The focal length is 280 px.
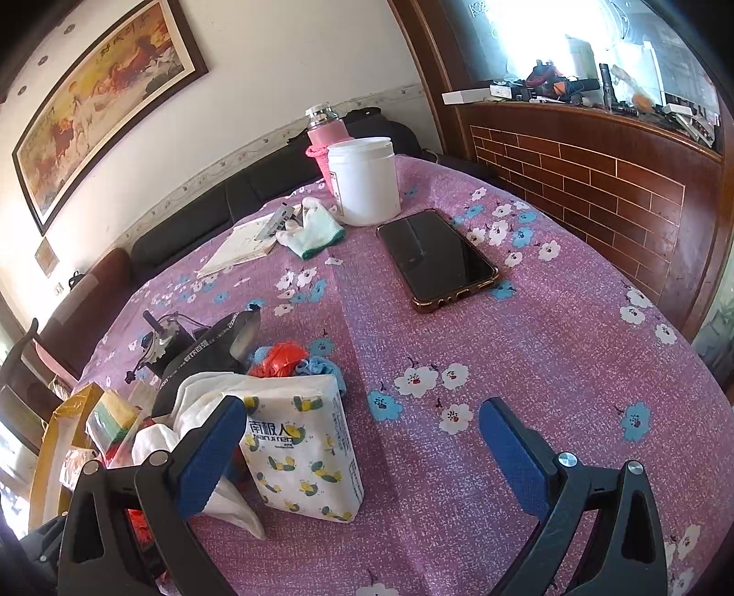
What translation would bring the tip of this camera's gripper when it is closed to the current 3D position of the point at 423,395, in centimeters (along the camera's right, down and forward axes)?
(3.6, 1.1, 3.4)

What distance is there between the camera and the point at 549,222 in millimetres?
204

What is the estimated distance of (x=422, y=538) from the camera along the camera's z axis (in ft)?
0.335

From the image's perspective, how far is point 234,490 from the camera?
0.416 ft

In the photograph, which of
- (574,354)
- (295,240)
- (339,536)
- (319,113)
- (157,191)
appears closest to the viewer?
(339,536)

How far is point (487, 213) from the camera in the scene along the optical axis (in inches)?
9.97

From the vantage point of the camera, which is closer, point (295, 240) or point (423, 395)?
point (423, 395)

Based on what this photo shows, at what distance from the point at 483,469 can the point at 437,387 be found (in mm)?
60

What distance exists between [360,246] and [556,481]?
300mm

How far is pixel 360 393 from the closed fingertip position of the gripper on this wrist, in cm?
5.3

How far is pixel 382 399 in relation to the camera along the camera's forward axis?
0.165 metres

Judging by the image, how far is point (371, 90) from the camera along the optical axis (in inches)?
50.56

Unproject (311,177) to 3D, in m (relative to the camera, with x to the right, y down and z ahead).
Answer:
(-0.271, -0.734, 1.337)

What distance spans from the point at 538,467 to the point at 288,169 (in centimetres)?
156.5

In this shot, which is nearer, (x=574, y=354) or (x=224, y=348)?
(x=574, y=354)

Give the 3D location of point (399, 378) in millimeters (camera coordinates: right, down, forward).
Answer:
(24, 39, 178)

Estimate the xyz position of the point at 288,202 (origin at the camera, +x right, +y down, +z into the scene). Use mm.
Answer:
(-160, -248, 562)

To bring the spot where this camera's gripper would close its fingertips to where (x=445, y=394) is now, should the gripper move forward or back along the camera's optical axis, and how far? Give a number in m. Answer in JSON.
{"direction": "forward", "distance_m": 0.031}

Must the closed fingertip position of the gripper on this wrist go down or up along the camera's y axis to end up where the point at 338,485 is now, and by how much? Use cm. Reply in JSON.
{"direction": "down", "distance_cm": 3.9}

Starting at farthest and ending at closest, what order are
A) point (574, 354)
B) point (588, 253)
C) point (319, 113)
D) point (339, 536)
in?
point (319, 113), point (588, 253), point (574, 354), point (339, 536)

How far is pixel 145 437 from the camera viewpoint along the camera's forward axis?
13.6cm

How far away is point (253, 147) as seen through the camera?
4.464 feet

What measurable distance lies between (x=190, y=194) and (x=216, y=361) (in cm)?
175.6

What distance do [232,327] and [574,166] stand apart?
2.916 feet

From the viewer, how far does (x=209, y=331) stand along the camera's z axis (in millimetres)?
207

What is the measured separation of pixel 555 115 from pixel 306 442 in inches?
36.18

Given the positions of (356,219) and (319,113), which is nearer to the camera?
(356,219)
